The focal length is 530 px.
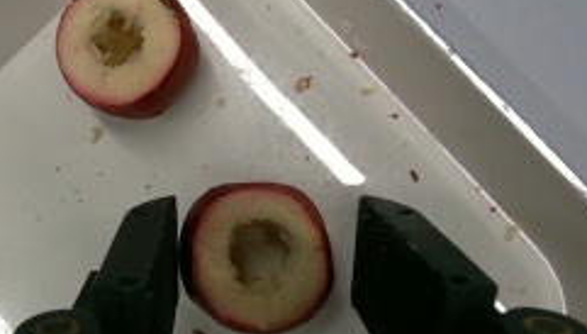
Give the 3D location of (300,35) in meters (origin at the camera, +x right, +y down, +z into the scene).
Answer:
(0.001, -0.029, 0.122)

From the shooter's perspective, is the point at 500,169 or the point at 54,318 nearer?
the point at 54,318

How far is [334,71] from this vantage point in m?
0.120

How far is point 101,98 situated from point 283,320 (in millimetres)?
56

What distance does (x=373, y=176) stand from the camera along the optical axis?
11.7 cm

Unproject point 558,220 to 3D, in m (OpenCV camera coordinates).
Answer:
(0.049, 0.010, 0.106)

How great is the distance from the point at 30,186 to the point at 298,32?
0.239 ft

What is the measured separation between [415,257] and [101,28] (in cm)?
7.8

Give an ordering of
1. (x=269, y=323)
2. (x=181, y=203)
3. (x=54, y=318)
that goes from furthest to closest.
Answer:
(x=181, y=203)
(x=269, y=323)
(x=54, y=318)

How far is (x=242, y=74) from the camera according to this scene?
0.121 meters

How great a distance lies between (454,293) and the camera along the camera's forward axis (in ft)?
0.224

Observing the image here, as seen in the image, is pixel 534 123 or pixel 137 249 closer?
pixel 137 249

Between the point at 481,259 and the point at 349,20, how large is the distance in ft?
0.186

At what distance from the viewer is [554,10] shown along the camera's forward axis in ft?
0.401

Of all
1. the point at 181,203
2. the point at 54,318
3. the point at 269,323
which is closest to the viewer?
the point at 54,318

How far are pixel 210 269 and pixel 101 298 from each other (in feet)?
0.106

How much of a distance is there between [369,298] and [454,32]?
0.213 ft

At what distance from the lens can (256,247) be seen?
0.327 ft

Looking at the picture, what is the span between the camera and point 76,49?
0.346 feet

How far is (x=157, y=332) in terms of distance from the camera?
0.073 meters

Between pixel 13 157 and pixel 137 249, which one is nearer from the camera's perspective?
pixel 137 249

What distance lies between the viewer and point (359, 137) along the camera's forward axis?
0.118 m

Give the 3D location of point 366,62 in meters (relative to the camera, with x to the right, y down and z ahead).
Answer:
(0.015, -0.022, 0.120)
